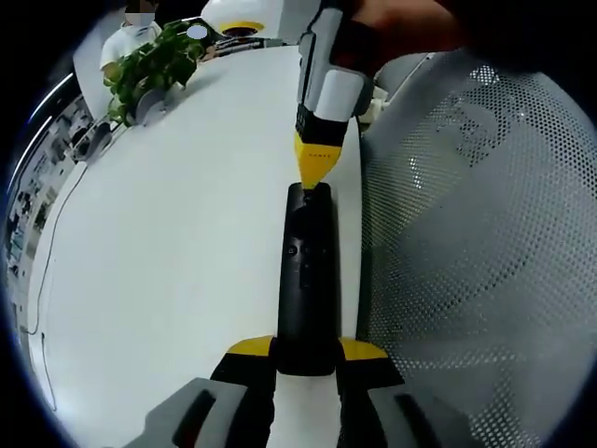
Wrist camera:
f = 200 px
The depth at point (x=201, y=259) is 5.8 inches.
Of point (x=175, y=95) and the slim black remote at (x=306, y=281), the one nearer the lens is the slim black remote at (x=306, y=281).
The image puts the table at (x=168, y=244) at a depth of 6.0 inches.
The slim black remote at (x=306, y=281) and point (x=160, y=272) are 5.3 inches apart.
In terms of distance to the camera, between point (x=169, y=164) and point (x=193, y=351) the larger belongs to point (x=169, y=164).
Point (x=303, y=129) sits 3.9 inches from the camera.
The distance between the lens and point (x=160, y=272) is 5.5 inches.
